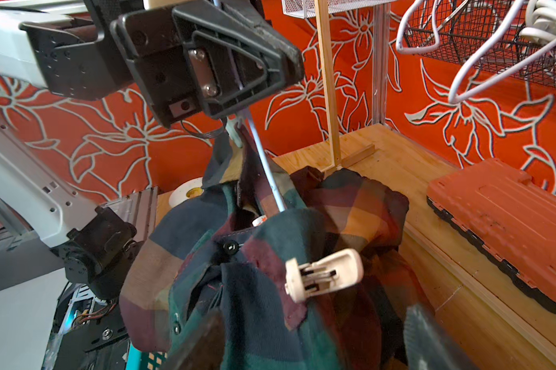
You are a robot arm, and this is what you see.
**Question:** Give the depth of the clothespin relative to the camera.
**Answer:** 12.1 cm

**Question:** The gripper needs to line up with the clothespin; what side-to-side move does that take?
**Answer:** right 0.2 cm

